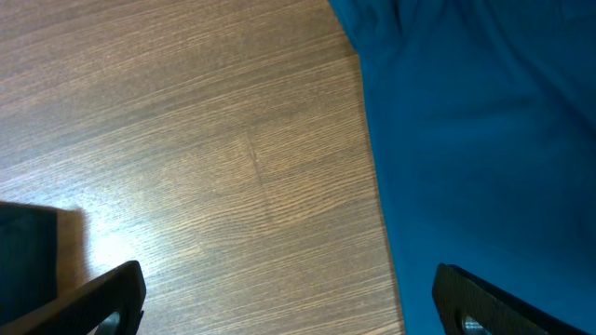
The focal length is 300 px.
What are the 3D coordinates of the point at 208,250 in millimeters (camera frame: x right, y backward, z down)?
(-85, -293, 82)

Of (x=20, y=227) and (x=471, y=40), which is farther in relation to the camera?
(x=471, y=40)

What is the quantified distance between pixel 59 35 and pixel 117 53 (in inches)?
2.68

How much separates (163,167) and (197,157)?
0.036 metres

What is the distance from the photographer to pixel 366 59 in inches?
11.76

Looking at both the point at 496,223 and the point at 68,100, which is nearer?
the point at 496,223

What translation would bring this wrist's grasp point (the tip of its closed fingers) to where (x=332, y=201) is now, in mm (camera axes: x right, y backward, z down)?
(37, -201, -1)

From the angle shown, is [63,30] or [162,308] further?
[63,30]

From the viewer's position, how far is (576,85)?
0.969 ft

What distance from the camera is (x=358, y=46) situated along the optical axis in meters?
0.298

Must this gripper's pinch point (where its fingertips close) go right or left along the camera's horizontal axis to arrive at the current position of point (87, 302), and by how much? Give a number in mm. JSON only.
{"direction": "left", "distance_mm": 47}

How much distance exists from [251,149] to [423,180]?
0.171 metres

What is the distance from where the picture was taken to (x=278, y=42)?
0.313 meters

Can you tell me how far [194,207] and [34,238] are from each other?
0.147 m

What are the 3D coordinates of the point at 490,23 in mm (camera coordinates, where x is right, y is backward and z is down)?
(197, -302, -144)

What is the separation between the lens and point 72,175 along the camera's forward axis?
0.304m

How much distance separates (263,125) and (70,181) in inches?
8.02

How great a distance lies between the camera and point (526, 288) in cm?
28.3

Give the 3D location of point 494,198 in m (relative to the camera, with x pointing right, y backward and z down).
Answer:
(0.194, -0.292, 0.031)

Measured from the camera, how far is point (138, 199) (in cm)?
29.9

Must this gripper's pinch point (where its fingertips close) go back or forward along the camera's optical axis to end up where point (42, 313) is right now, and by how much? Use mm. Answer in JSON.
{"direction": "back", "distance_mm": 33}

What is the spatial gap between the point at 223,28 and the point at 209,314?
28.9 centimetres

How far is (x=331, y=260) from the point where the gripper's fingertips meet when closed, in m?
0.206

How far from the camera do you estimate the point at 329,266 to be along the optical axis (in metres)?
0.289

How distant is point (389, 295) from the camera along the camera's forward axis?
0.286 metres
